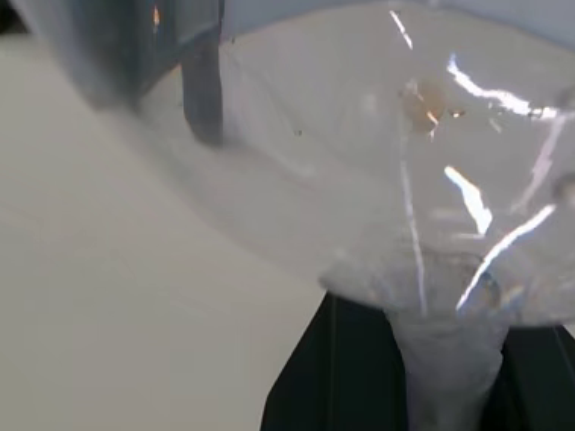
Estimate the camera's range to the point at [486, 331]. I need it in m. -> Approx. 0.068 meters.
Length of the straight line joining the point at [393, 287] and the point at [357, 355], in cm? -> Approx. 1.2 centimeters.
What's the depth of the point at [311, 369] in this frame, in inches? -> Approx. 2.6 inches.
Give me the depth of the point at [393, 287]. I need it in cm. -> Approx. 7.4 centimeters.
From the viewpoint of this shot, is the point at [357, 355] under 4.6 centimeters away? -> No.
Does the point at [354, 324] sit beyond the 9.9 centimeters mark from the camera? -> No.
